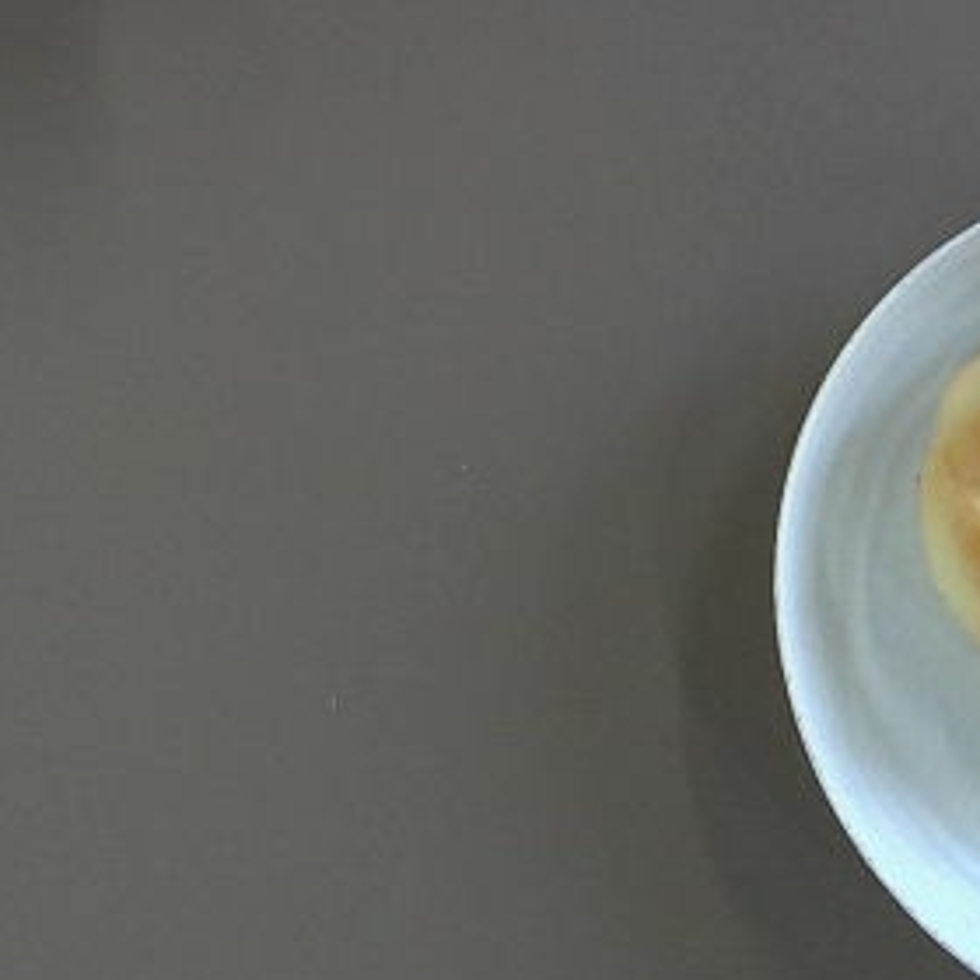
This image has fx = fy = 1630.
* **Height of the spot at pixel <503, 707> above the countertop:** 0 mm
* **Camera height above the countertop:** 395 mm
